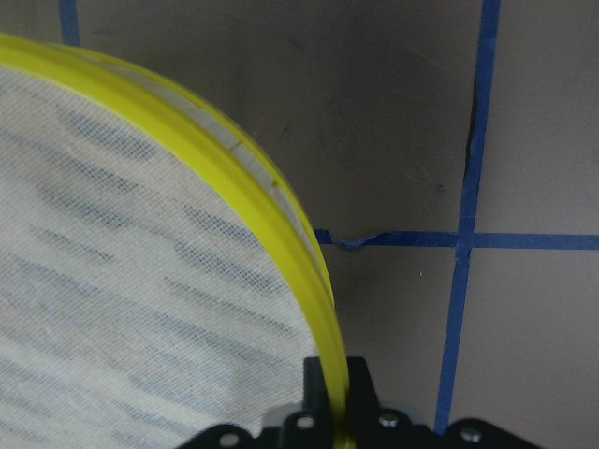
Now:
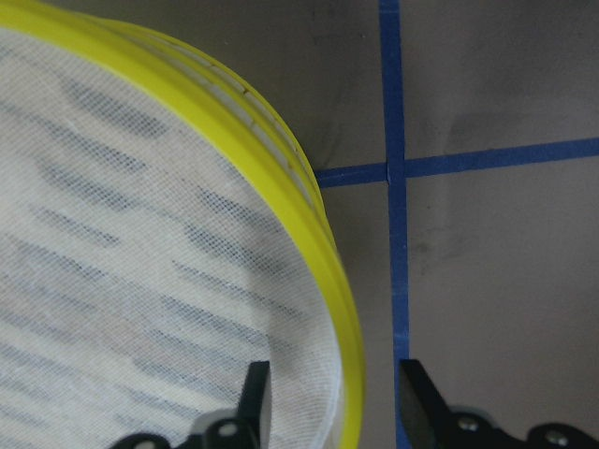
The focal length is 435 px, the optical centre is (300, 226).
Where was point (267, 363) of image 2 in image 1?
moved
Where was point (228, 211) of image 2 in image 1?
moved
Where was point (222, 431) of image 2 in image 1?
on the gripper
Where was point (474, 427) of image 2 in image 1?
on the gripper
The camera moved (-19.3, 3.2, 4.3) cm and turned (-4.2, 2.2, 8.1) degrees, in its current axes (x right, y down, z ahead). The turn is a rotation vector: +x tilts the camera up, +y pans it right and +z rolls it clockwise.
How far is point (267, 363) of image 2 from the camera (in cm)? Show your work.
In image 1: it moved, so can't triangulate
Depth by eye ~ 15.3 cm
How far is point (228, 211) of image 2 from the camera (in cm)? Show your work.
In image 1: it moved, so can't triangulate
Depth by eye ~ 14.1 cm
